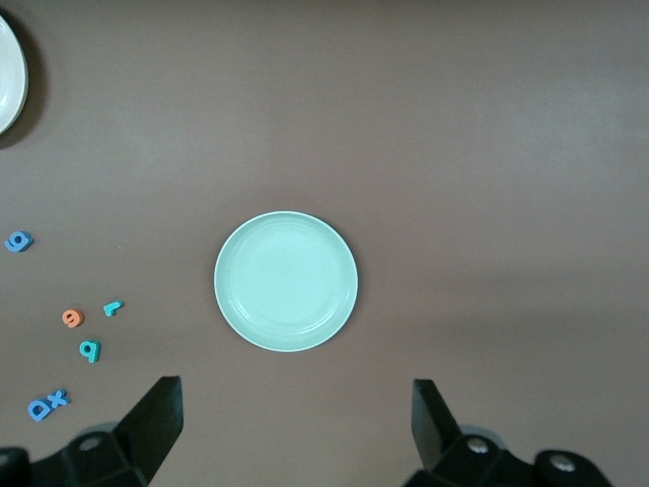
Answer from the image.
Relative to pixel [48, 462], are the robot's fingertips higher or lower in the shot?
higher
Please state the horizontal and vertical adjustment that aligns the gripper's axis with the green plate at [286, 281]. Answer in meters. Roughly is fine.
left: 0.04 m and down: 0.04 m
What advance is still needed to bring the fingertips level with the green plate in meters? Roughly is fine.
roughly 0.39 m
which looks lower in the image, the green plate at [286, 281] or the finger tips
the finger tips
